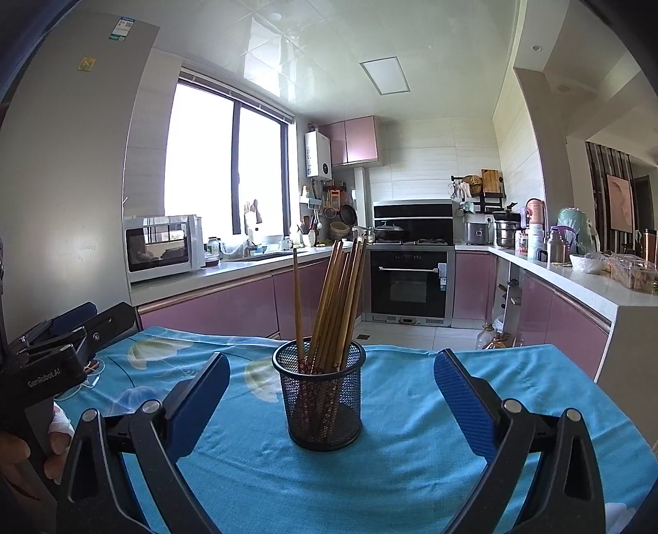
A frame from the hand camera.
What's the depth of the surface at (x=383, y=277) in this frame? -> I'd say 2.47 m.
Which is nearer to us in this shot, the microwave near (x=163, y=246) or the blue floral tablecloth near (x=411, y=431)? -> The blue floral tablecloth is in front.
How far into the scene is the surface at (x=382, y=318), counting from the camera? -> It's roughly 2.57 m from the lens.
